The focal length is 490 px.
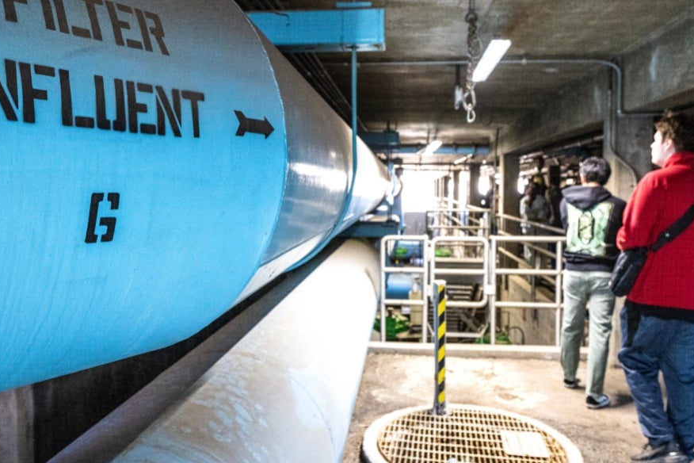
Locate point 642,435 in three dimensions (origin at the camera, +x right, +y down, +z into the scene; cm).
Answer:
(194, 134, 334)

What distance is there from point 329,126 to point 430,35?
133 inches

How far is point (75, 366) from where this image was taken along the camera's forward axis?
2.27 feet

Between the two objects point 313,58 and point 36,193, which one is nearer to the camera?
point 36,193

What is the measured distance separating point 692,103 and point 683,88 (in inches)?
31.9

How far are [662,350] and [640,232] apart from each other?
64cm

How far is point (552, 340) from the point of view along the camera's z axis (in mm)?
8301

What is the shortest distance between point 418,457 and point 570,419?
130 cm

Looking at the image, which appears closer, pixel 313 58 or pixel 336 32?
pixel 336 32

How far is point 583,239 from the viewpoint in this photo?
12.3 ft

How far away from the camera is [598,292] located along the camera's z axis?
12.3ft

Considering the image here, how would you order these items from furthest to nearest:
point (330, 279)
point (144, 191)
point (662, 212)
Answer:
1. point (330, 279)
2. point (662, 212)
3. point (144, 191)

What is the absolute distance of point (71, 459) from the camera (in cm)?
120

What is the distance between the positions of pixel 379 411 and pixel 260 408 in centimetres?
240

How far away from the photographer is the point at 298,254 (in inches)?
59.9

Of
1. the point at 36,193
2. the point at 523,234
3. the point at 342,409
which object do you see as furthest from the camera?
the point at 523,234

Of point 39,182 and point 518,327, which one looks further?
point 518,327

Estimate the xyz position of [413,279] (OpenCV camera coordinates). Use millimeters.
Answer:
(1740, 1257, 13166)

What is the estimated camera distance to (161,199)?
0.68 meters

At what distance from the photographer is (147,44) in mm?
672

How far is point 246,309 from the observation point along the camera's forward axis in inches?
100.0

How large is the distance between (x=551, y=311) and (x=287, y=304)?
7.35 metres

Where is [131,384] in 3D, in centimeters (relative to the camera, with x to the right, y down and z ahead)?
(-134, 94, 307)
